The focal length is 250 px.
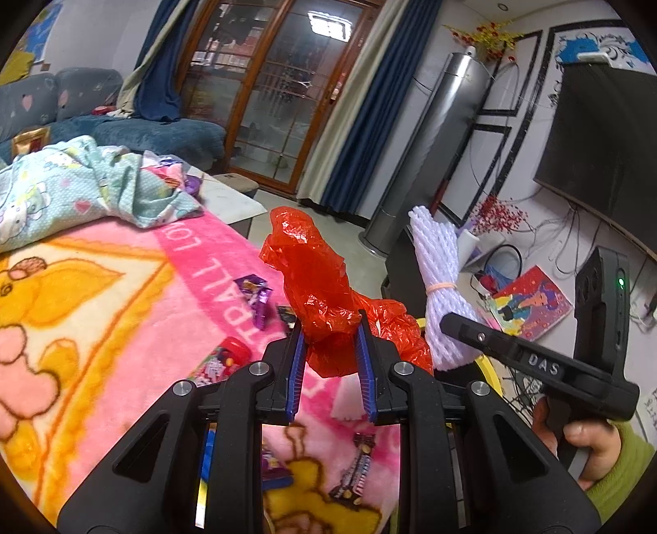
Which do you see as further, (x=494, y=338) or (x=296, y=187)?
(x=296, y=187)

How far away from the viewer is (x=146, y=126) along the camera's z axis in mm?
1222

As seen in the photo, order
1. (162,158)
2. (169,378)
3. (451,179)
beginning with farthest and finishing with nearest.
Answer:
(451,179) → (162,158) → (169,378)

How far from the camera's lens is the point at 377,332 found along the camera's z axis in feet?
0.420

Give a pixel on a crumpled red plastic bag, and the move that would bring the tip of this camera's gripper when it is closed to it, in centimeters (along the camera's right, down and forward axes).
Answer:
[312,283], offset (-0.6, -2.5, -2.2)

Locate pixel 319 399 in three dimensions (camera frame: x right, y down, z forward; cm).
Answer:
(-0.8, 14.1, 23.1)

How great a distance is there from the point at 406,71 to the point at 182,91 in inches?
84.74

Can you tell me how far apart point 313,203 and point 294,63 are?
54.57 inches

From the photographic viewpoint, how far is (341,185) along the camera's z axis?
201.2cm

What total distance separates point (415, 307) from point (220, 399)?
1042mm

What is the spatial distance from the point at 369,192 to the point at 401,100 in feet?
2.865

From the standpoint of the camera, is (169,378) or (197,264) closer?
(169,378)

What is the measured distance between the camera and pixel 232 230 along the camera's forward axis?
436 millimetres

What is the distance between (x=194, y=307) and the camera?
0.264 metres

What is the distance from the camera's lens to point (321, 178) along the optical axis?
79.22 inches

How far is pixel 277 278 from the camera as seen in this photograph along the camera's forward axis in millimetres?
371

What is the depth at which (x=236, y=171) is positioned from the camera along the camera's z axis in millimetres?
2270

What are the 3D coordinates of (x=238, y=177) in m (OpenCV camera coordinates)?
(-0.611, -0.575, 1.594)
